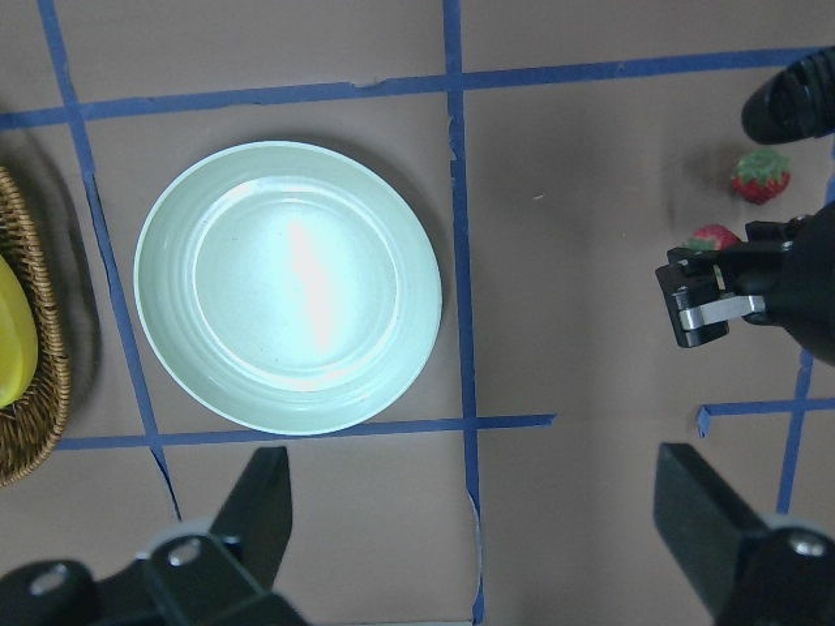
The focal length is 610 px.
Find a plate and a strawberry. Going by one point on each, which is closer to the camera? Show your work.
Plate: at (288, 281), depth ≈ 40.7 cm
Strawberry: at (761, 179), depth ≈ 35.8 cm
Comparison: 35.8 < 40.7
Closer: strawberry
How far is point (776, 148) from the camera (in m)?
0.378
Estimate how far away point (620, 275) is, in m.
0.408
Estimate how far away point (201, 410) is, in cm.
44.8
